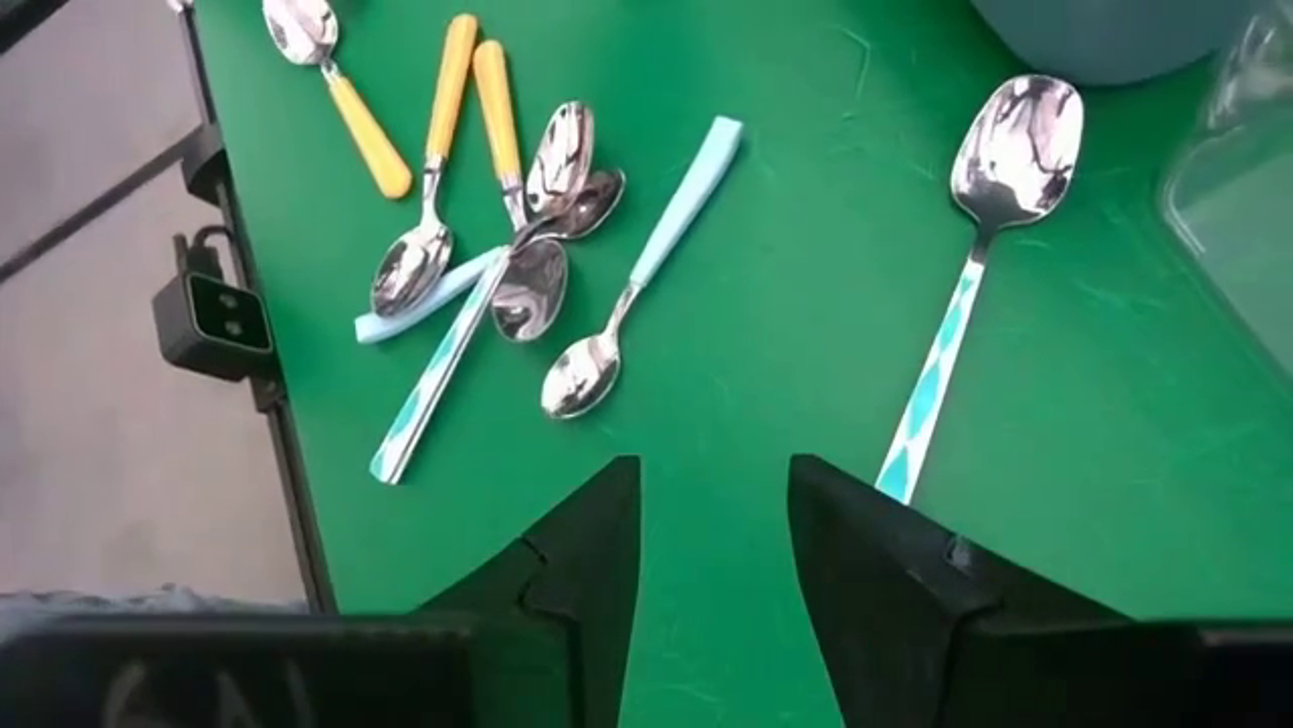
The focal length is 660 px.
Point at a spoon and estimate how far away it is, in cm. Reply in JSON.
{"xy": [580, 375], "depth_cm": 28.6}
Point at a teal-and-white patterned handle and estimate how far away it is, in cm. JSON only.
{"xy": [401, 437], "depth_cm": 30.7}
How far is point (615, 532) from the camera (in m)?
0.077
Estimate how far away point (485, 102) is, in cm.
35.2
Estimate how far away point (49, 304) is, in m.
1.812
